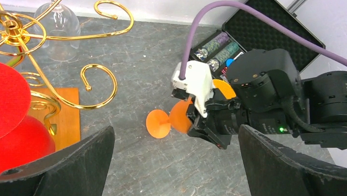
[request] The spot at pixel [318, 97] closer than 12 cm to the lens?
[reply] No
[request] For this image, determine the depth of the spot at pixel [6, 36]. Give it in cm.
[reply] Around 21.8 cm
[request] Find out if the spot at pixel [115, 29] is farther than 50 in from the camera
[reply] No
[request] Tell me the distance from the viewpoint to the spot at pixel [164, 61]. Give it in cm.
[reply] Around 69.0 cm
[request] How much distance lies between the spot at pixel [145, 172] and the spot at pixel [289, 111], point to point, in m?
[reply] Around 0.384 m
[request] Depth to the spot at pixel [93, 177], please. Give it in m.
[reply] Around 0.109 m
